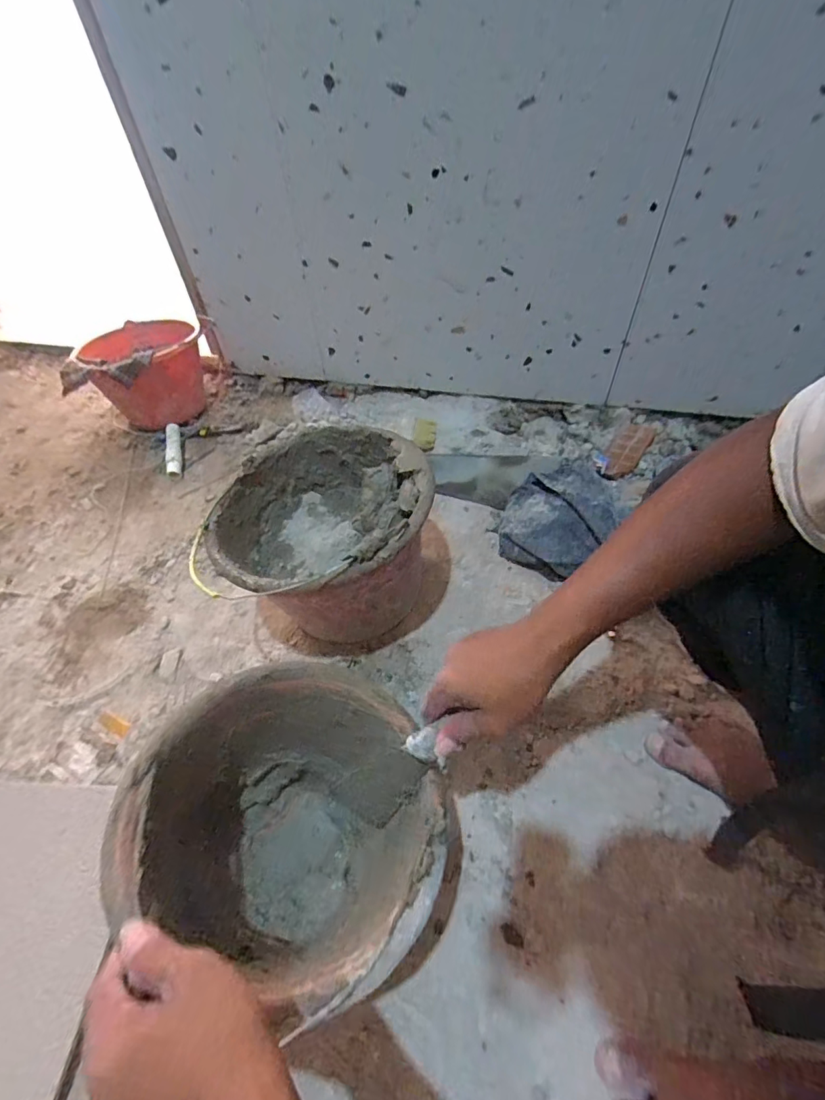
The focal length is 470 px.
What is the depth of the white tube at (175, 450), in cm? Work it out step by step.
Endpoints: (173, 423), (173, 476)
Actual size: about 10.8 cm
Size in the image = 476 - 423 = 53 px
Depth = focal length * actual size / size in the image = 470 * 10.8 / 53 = 95.8 cm
